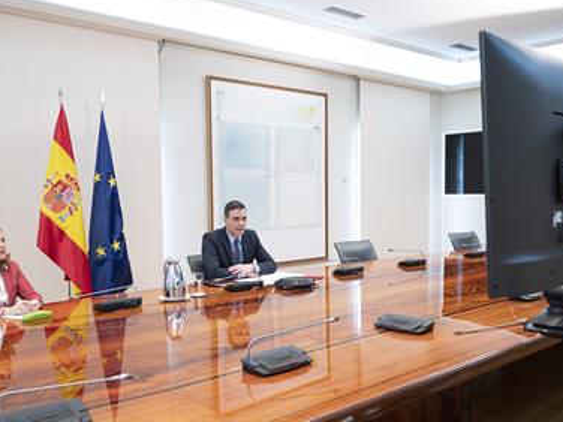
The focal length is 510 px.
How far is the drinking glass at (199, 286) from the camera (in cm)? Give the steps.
Opposite edges: (198, 272), (198, 298)
Real span parallel to the image plane: about 13.3 cm
Span in pixels = 298 - 272 = 26 px
Distance = focal length * real span / span in pixels = 510 * 13.3 / 26 = 260.9 cm
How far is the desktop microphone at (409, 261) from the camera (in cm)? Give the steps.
Opposite edges: (387, 251), (424, 253)
Real span parallel to the image plane: about 23.5 cm
Span in pixels = sqrt((424 - 387)^2 + (253 - 251)^2) = 37 px
Distance = focal length * real span / span in pixels = 510 * 23.5 / 37 = 323.9 cm
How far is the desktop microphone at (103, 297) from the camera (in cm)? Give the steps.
Opposite edges: (72, 299), (135, 289)
Real span parallel to the image plane: about 27.1 cm
Span in pixels = sqrt((135 - 72)^2 + (299 - 289)^2) = 64 px
Distance = focal length * real span / span in pixels = 510 * 27.1 / 64 = 216.0 cm
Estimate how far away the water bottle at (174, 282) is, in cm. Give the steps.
Opposite edges: (174, 259), (174, 300)
Real span parallel to the image plane: about 18.9 cm
Span in pixels = 300 - 259 = 41 px
Distance = focal length * real span / span in pixels = 510 * 18.9 / 41 = 235.1 cm
